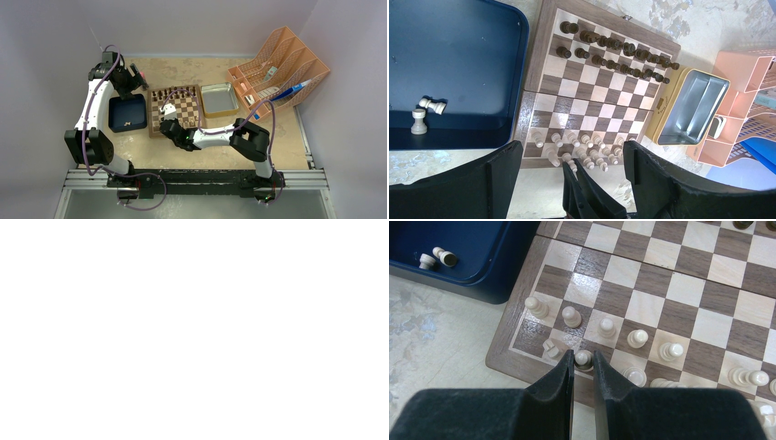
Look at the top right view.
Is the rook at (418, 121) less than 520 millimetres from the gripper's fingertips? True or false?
True.

